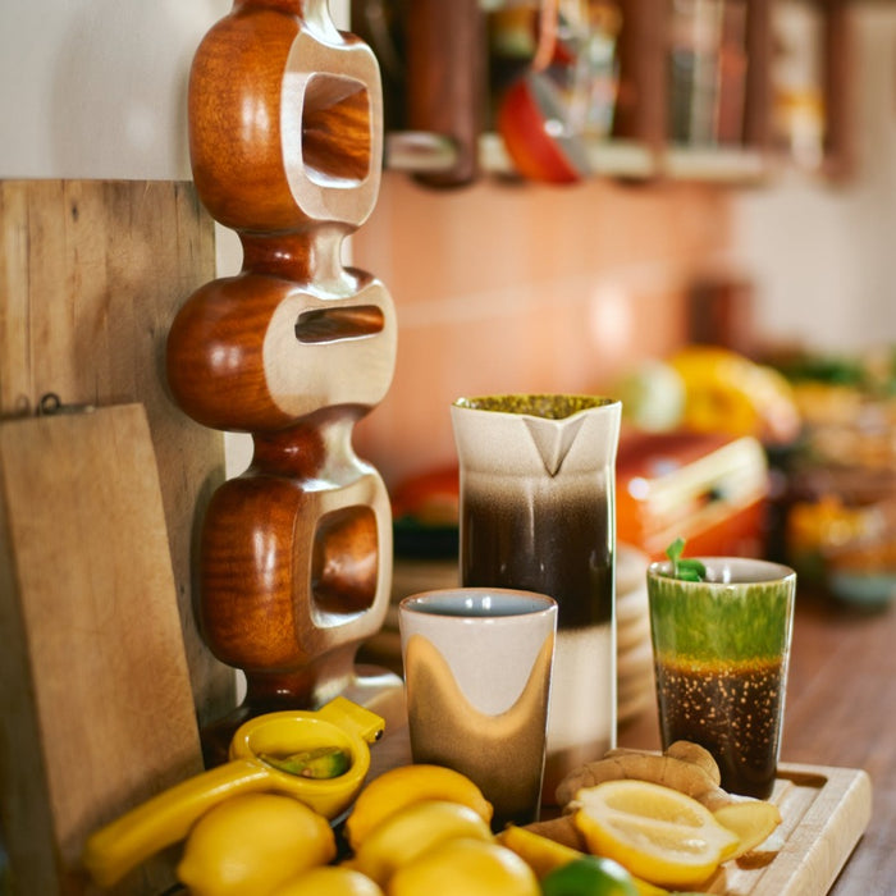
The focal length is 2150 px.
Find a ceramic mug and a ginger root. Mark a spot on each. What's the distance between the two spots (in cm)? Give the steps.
Ceramic mug: at (725, 662), depth ≈ 107.2 cm
Ginger root: at (653, 769), depth ≈ 103.0 cm
Gap in the image plane ≈ 6.2 cm
Depth gap = 107.2 − 103.0 = 4.2 cm
Straight-line distance = √(gap in the image plane² + depth gap²) = √(6.2² + 4.2²) = 7.5 cm
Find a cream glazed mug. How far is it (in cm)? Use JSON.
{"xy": [483, 690], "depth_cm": 100.8}
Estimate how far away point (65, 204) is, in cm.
99.8
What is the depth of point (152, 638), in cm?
100.9
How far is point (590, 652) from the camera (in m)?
1.108
